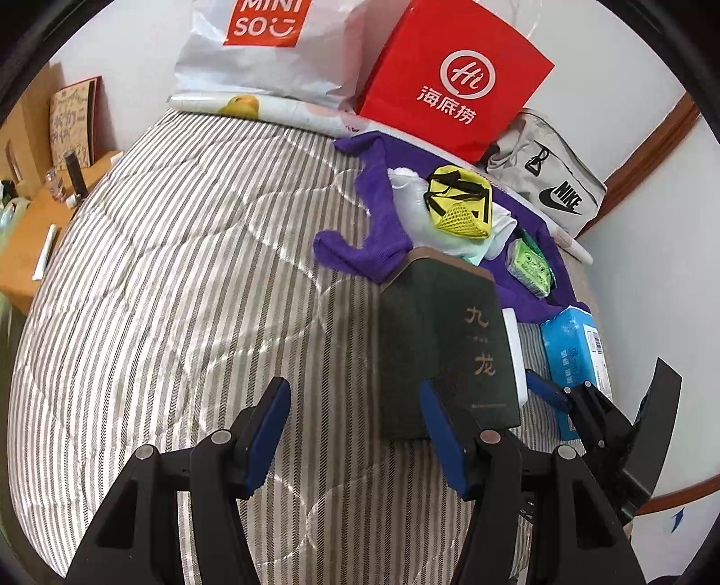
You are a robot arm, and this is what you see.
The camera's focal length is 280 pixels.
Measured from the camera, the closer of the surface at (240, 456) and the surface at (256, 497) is the surface at (240, 456).
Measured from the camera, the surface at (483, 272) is 193 millimetres away.
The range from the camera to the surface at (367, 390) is 186 millimetres.
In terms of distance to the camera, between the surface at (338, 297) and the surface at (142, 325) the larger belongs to the surface at (338, 297).
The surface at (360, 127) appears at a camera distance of 285 millimetres.
